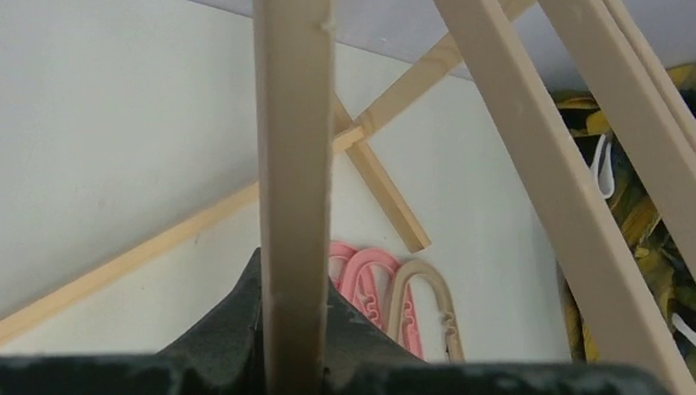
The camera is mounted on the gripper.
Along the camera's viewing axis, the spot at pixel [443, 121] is 63 cm out.
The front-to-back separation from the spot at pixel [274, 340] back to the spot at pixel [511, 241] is 54 cm.
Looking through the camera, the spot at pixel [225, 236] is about 47 cm away.
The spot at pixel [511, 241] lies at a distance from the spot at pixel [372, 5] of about 31 cm.
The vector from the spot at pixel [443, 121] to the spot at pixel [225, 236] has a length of 30 cm.
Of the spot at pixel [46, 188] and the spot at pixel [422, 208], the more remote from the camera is the spot at pixel [422, 208].
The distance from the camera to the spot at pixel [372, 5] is 54 cm.
